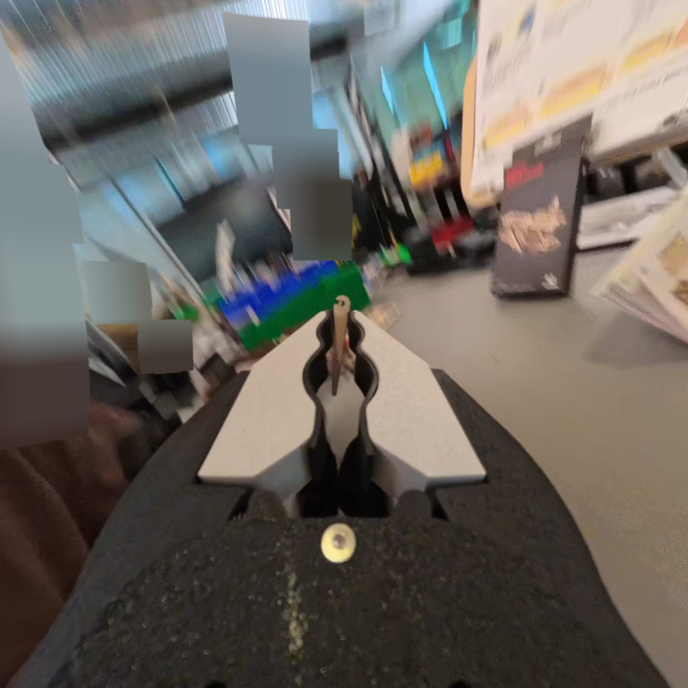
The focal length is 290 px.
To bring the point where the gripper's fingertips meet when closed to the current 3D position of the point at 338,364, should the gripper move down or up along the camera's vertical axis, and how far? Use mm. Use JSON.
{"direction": "down", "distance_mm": 26}

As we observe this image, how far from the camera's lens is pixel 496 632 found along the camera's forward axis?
0.04m

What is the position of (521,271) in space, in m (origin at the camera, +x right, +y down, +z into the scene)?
(0.235, -0.096, 0.384)

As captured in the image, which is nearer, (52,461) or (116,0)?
(52,461)

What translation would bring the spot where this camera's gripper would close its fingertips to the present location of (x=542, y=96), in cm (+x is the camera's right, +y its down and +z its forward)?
(26.9, -31.9, 23.7)

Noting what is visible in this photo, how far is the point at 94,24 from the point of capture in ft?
7.38

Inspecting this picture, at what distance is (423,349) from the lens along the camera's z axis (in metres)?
0.42

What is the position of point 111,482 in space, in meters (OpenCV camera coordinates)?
(-0.185, 0.110, 0.229)

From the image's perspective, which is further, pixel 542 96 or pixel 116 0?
pixel 116 0

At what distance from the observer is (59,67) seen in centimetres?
233.1

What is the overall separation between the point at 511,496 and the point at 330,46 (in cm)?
633.6

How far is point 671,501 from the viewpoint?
0.16 meters

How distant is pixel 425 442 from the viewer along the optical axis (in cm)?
7.1

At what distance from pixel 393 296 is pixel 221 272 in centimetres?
218.5

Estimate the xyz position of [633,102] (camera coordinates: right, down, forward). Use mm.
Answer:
(316, -264, 315)

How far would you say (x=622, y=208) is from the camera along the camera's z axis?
434 mm

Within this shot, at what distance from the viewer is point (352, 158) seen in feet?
15.30

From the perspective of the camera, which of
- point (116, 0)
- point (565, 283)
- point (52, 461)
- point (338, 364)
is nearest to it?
point (338, 364)

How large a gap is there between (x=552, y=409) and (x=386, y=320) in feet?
1.15

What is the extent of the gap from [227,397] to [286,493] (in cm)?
3.3

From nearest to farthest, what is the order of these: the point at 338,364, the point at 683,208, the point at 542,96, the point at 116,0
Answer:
the point at 338,364, the point at 683,208, the point at 542,96, the point at 116,0

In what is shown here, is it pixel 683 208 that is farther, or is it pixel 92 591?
pixel 683 208

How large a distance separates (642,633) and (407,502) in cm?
17.1

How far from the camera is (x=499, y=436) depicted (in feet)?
0.24

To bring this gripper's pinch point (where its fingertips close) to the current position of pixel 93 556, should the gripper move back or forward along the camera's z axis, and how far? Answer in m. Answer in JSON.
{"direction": "back", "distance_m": 0.101}

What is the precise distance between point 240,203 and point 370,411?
4294mm

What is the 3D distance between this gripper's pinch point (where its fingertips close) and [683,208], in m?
0.35
